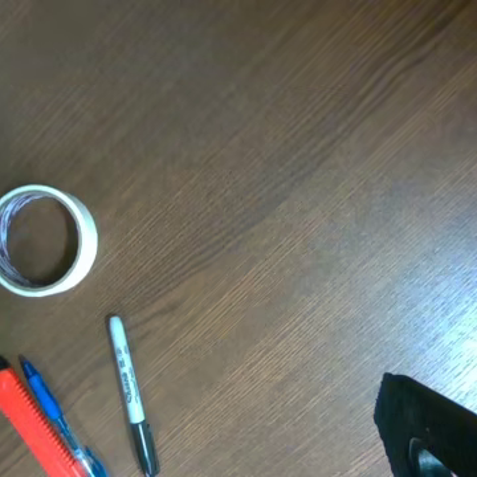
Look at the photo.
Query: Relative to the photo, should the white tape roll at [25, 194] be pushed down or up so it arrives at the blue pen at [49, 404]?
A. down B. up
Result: A
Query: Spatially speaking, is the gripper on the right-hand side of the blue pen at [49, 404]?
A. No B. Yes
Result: B
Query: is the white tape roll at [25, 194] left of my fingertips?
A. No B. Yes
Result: B
